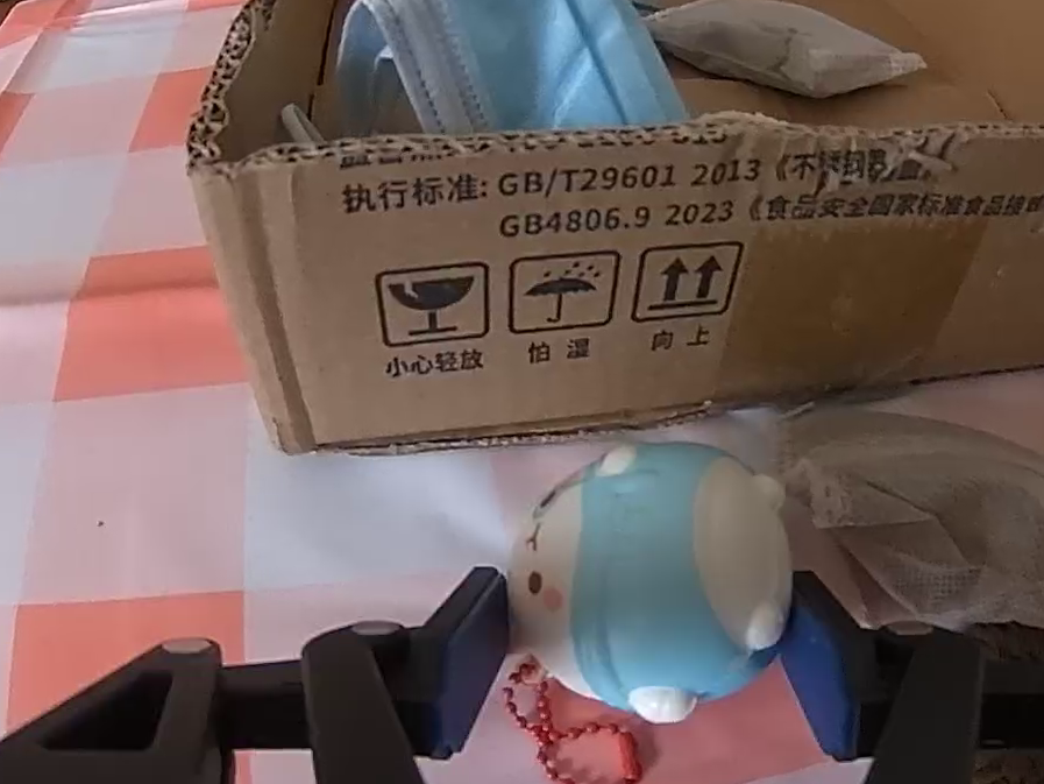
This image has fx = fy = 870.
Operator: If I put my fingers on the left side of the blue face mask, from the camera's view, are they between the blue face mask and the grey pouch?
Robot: No.
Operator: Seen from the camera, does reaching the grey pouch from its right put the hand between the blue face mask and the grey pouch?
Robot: No.
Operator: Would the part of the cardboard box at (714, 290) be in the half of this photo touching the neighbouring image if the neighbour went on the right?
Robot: Yes.
